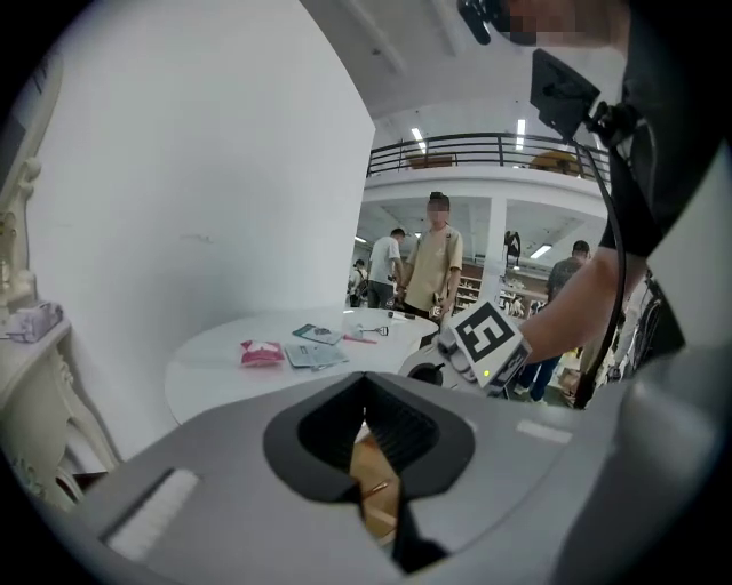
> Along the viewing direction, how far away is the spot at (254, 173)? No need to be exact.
49 centimeters
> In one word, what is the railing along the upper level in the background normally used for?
Safety
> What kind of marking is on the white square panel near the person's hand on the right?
A blocky black-and-white marker
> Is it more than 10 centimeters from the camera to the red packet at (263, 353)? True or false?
True
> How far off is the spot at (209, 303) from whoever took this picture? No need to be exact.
47 centimeters
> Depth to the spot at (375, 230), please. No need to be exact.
520 centimeters
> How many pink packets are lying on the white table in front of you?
One
